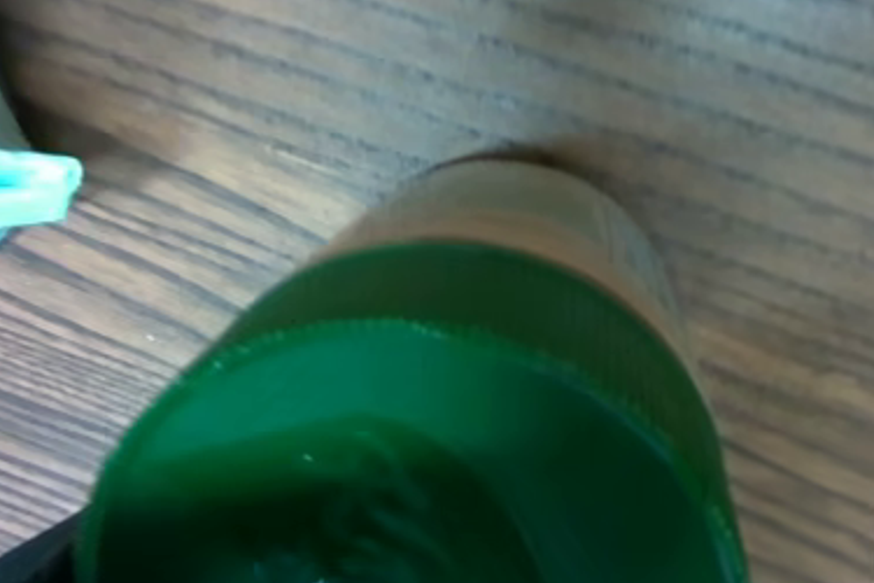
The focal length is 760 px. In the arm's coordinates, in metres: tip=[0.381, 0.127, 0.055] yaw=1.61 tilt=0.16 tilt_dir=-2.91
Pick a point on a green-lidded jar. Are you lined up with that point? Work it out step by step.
Green-lidded jar: pixel (416, 488)
Spot straight below the gripper: (556, 343)
Gap right in the image: about -0.010 m
Gap up in the image: about 0.022 m (measured parallel to the ground, though from here the point appears below the landing spot)
Image right, in the arm's axes = (cos(yaw), sin(yaw)) = (cos(1.61), sin(1.61)) = (-0.039, 0.999)
Image up, in the arm's axes = (-sin(yaw), cos(yaw)) = (-0.999, -0.039)
Move = gap right * image right + gap up * image up = -0.010 * (-0.039, 0.999) + 0.022 * (-0.999, -0.039) = (-0.022, -0.011) m
Goal = tip + move = (0.381, 0.127) + (-0.022, -0.011) = (0.359, 0.116) m
Length of the move = sqrt((-0.022)^2 + (-0.011)^2) = 0.025 m
Lined up (within 0.02 m)? 0.025 >= 0.02, so no
